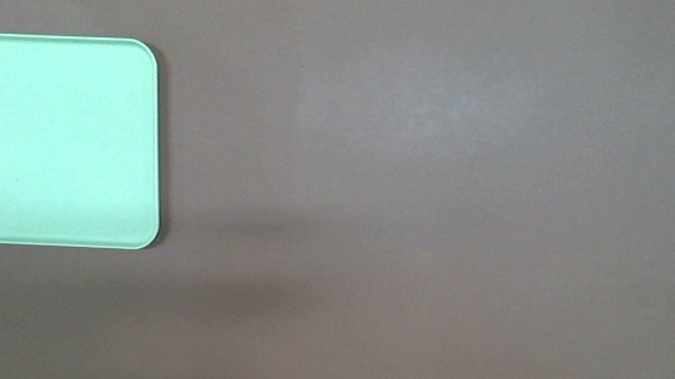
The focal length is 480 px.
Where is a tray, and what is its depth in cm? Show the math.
Pixel: (48, 131)
Endpoints: (47, 36), (47, 243)
Apparent size = 243 − 36 = 207 px
Real size ≈ 26.5 cm
Distance from the camera = focal length × real size ÷ apparent size = 480 × 26.5 ÷ 207 = 61.4 cm
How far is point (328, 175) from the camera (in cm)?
62.1
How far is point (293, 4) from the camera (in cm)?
59.0
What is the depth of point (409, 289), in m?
0.64
